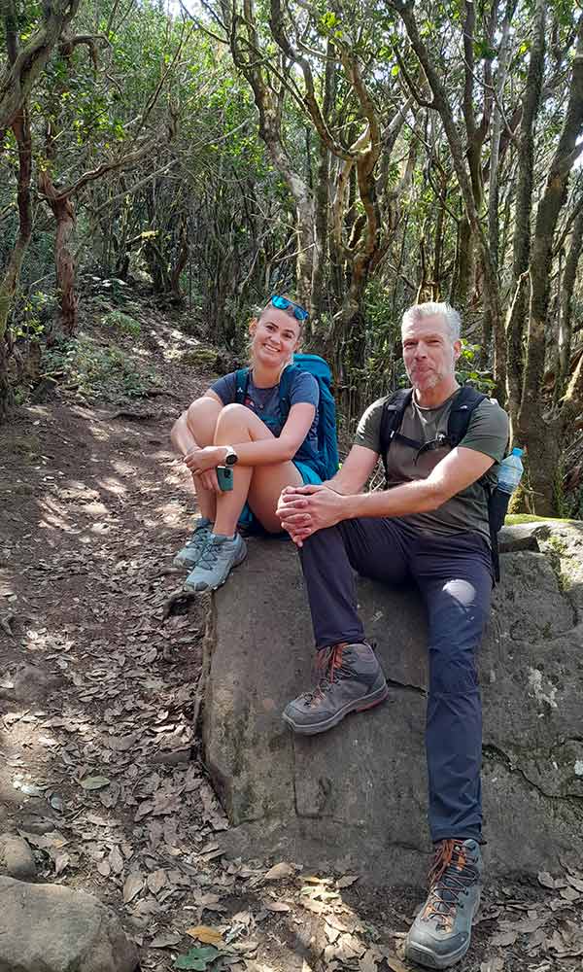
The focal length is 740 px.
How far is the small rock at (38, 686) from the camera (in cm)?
399.8
